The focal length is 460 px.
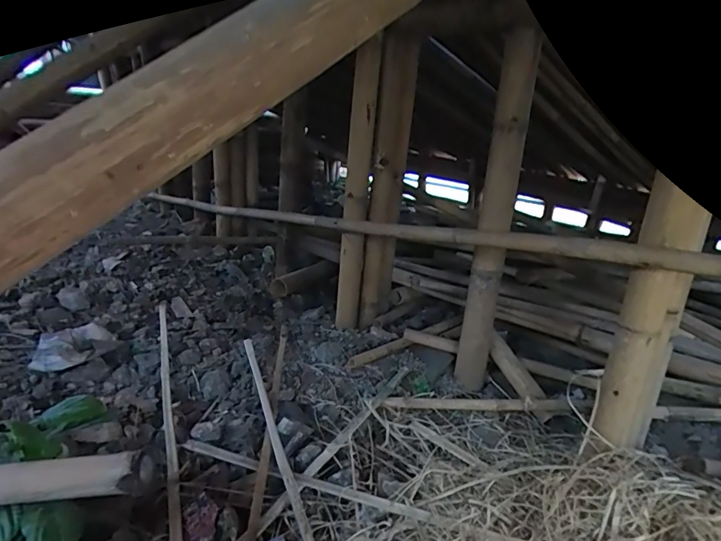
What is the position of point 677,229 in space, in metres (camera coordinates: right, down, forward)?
(0.632, -0.082, 0.909)

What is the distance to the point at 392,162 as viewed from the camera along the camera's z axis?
5.040 ft

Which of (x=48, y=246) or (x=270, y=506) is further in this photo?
(x=270, y=506)

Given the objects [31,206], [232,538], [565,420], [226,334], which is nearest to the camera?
[31,206]

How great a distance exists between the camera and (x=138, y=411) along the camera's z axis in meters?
1.155

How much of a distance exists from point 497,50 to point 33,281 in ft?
6.178

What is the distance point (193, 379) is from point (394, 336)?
0.715 m

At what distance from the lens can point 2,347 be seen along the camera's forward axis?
1336 mm

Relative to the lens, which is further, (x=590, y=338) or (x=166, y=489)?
(x=590, y=338)

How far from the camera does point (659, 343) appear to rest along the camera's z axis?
99.9 cm

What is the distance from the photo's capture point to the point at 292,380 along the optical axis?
54.04 inches

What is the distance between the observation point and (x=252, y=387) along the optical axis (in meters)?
1.326

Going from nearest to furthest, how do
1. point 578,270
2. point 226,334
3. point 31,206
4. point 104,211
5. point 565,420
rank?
point 31,206 < point 104,211 < point 565,420 < point 226,334 < point 578,270

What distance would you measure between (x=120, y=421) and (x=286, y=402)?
405 millimetres

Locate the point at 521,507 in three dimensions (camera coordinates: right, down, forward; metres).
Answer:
(0.334, 0.492, 0.946)

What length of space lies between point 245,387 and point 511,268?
1.154 m

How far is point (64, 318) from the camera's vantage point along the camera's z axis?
61.87 inches

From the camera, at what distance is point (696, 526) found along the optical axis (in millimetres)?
809

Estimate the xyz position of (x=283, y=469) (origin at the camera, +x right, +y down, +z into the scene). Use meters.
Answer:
(-0.173, 0.446, 1.021)

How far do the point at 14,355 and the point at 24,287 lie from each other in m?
0.553

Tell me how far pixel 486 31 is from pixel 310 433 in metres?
1.190

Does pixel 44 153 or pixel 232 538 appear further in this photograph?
pixel 232 538

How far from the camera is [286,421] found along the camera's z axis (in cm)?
118.8
